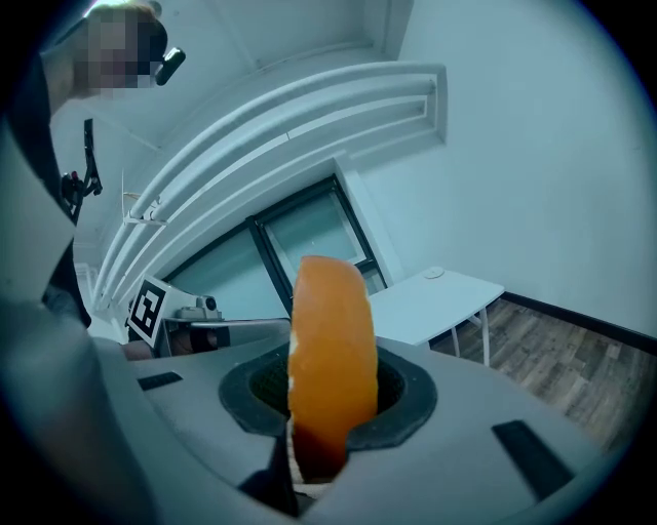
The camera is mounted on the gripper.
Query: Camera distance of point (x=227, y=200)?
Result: ~1.142 m.
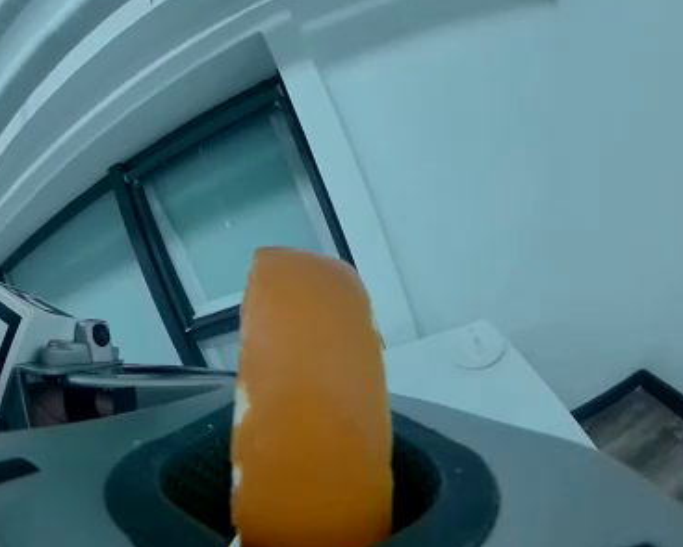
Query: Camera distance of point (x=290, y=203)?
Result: ~1.107 m.
